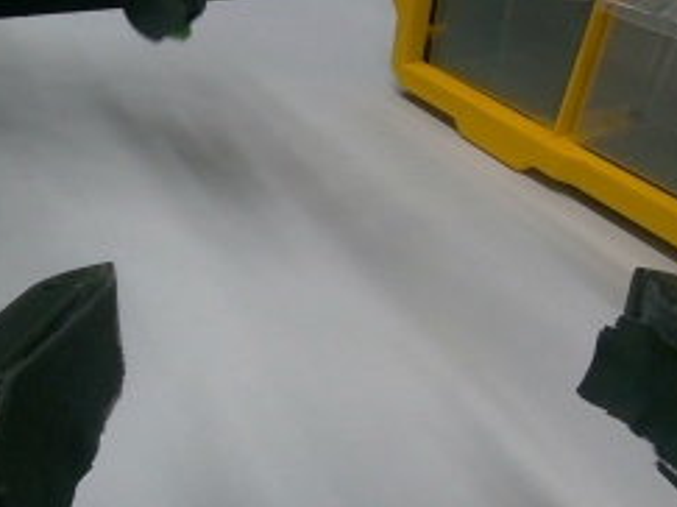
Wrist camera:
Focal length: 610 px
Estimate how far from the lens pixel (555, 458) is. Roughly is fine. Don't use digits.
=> One hundred ninety-seven millimetres.
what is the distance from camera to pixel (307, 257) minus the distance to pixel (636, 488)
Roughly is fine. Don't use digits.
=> Eighty-one millimetres.
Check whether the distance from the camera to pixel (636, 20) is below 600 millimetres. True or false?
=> True.
